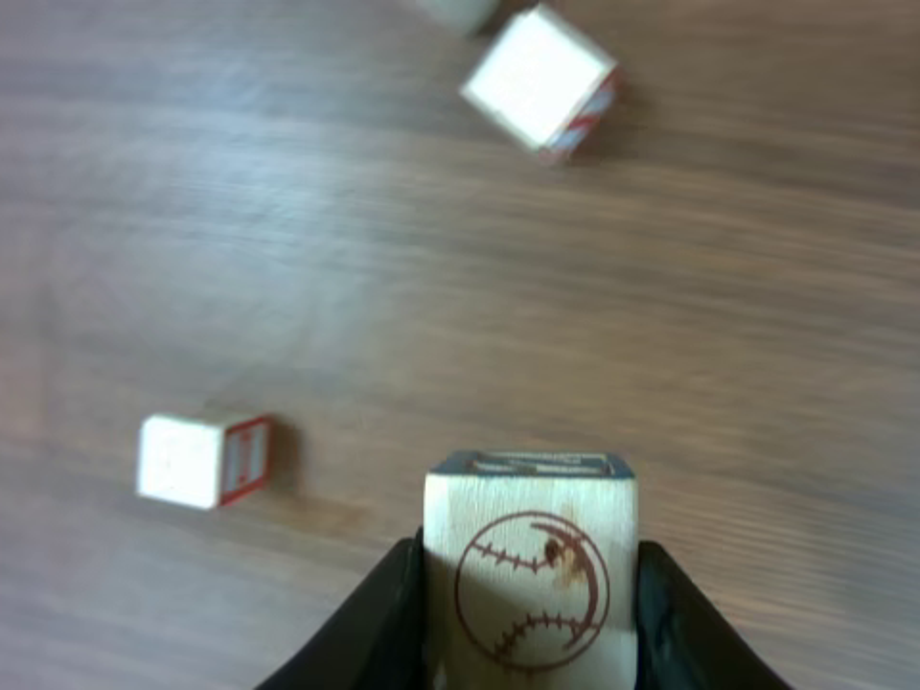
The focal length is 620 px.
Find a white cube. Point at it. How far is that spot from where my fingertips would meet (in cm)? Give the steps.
Where the fingertips would meet: pixel (531, 571), depth ≈ 9.5 cm
White cube: pixel (541, 85), depth ≈ 18.5 cm
Ahead = object depth - fingertip depth = 18.5 - 9.5 = 9.0 cm
Right of the fingertips ≈ 0.3 cm
Down from the fingertips ≈ -11.2 cm
Distance = √(ahead² + right² + down²) = √(9.0² + 0.3² + (-11.2)²) = 14.4 cm
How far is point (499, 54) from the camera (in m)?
0.187
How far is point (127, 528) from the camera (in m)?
0.255
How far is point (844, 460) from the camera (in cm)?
20.8
